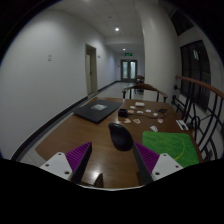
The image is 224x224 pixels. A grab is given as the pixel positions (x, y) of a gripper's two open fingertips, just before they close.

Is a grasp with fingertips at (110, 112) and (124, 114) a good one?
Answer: No

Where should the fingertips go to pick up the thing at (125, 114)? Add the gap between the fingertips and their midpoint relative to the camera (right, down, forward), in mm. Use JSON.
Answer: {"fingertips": [[115, 113], [130, 114]], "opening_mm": 84, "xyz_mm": [61, 15, 500]}

